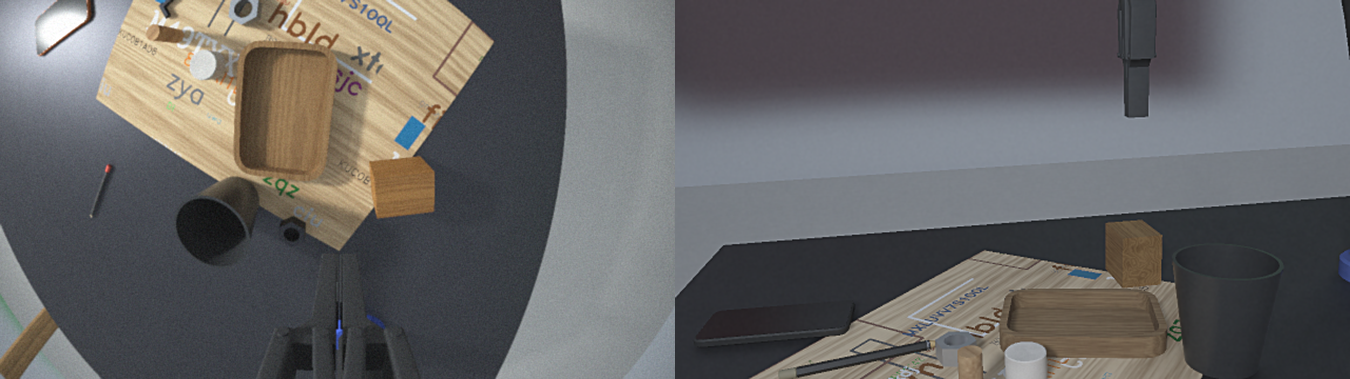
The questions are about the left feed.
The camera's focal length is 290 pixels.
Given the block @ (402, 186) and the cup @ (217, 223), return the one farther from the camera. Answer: the cup
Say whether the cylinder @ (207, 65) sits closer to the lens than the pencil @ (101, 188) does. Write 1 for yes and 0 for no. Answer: 1
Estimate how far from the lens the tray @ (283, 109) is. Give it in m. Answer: about 0.313 meters
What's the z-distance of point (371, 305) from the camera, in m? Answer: about 0.427 meters
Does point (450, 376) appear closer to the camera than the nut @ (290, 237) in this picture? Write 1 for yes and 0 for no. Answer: 0
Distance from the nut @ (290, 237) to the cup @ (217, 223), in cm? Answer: about 9.5 centimeters
